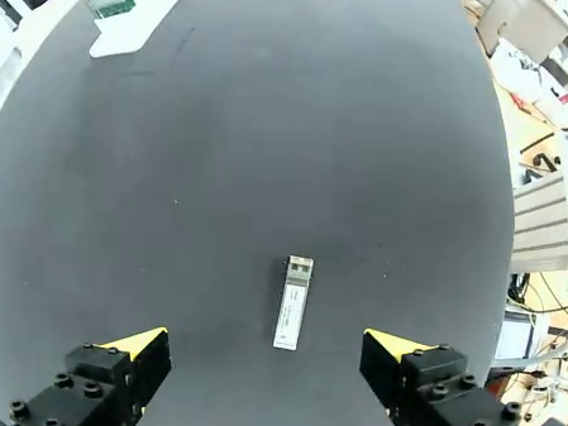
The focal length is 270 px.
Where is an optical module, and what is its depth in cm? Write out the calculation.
Position in the image: (291, 301)
Endpoints: (284, 350), (301, 256)
Size in pixels = sqrt((301 - 284)^2 + (350 - 256)^2) = 96 px
Physical size ≈ 5.8 cm
Depth = focal length * physical size / size in pixels = 270 * 5.8 / 96 = 16.3 cm
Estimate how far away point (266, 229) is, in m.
0.17
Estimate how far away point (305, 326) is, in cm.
15.9
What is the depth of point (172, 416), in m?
0.15
